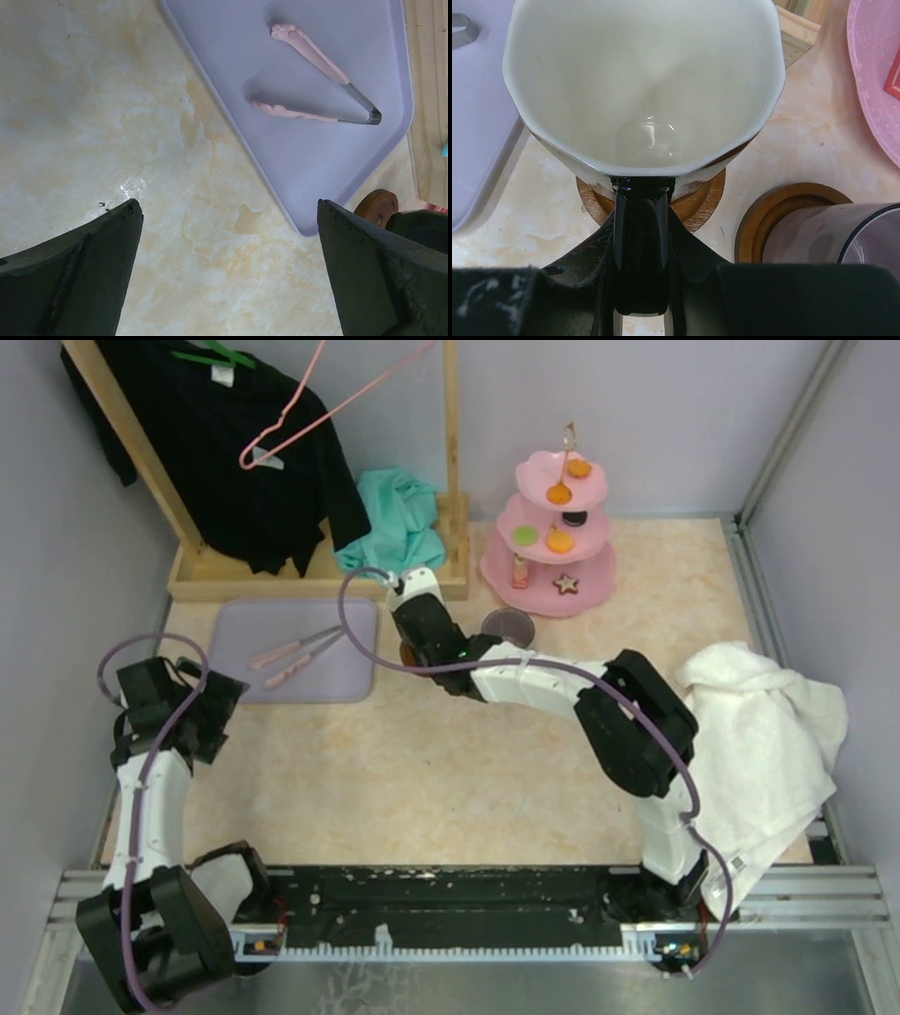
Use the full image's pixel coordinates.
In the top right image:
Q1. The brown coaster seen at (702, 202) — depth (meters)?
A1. 0.224

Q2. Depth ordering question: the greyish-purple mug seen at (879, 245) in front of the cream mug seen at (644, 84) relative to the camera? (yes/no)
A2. no

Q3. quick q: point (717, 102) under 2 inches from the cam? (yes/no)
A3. no

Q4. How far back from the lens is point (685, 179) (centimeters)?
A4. 9.3

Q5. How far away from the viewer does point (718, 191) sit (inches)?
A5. 8.9

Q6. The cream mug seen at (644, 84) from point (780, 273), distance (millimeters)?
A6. 136

